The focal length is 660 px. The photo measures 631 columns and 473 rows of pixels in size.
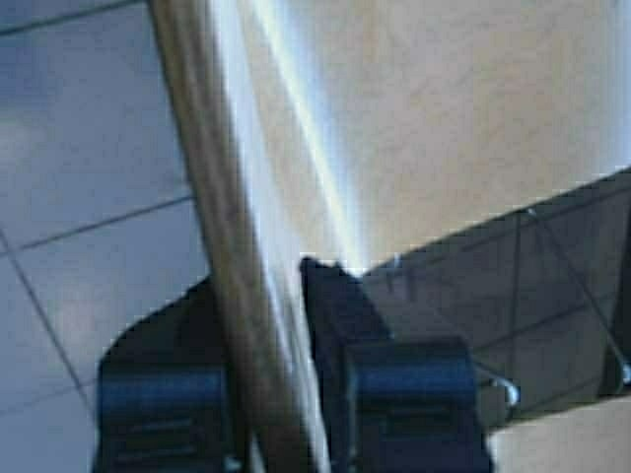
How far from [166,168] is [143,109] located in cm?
9.0

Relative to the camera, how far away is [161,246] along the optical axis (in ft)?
3.206

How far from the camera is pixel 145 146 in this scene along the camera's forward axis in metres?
0.896

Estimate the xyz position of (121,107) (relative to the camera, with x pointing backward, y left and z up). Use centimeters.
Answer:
(-86.1, 25.4, 19.4)

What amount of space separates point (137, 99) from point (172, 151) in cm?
8.8

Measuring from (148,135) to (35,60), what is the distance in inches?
6.47

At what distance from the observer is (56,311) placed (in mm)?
973

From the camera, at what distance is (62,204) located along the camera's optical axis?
0.898 meters

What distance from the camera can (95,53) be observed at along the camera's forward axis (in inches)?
32.22

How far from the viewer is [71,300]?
97.3cm

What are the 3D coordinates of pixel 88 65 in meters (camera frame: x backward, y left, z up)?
(-0.822, 0.285, 0.239)

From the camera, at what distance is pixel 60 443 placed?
1091mm

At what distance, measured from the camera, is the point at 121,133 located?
87.7 cm

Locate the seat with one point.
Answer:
(444,118)

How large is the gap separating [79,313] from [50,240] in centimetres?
13.1
